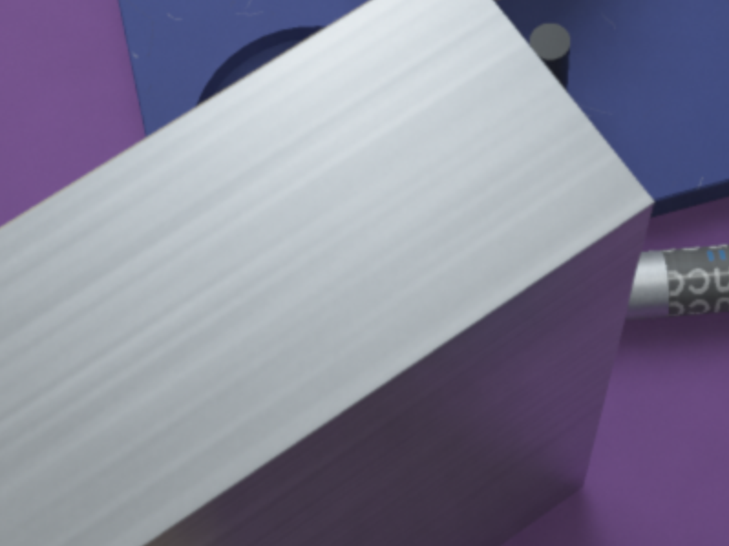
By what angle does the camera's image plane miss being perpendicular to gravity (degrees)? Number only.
20
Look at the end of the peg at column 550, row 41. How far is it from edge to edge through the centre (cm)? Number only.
0.8
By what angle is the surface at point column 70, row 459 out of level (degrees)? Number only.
0
